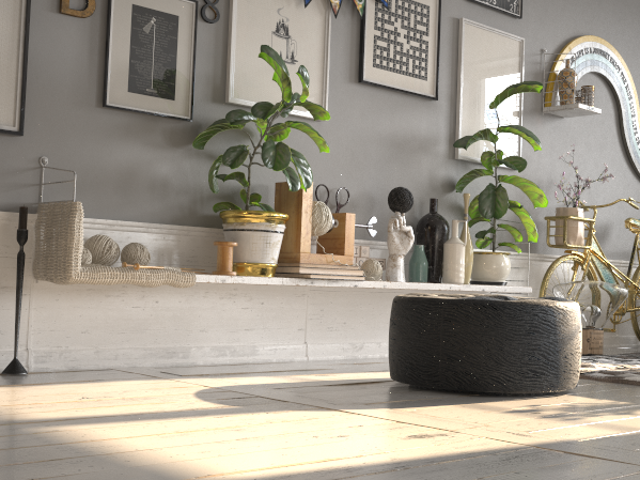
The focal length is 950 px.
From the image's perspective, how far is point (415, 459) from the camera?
2.07 metres

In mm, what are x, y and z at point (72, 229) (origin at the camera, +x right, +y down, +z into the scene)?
(-885, -38, 3447)

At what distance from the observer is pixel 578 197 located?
580 cm

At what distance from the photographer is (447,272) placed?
486cm

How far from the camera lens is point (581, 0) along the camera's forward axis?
20.1 ft

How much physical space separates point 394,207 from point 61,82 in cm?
175

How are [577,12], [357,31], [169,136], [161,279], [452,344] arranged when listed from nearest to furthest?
[452,344] → [161,279] → [169,136] → [357,31] → [577,12]

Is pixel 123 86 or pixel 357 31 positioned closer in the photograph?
pixel 123 86

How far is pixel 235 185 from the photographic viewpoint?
14.1ft

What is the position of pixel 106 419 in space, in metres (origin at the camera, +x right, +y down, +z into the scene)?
(-0.56, 0.47, 2.51)

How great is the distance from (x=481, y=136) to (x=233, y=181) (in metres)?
1.55

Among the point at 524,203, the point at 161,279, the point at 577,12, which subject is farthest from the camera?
the point at 577,12

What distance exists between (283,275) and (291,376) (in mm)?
627

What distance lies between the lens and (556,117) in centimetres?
592

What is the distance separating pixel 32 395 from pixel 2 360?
0.70 meters

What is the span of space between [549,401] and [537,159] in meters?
2.87

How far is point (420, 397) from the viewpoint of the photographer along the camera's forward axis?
10.5ft

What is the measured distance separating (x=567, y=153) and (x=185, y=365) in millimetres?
2857

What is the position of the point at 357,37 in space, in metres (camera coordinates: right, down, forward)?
(0.19, -1.03, 4.80)

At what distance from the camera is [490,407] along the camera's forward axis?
2.97 m

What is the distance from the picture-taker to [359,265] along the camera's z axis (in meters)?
4.66

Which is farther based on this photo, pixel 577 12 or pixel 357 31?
pixel 577 12

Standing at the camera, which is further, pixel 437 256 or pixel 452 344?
pixel 437 256
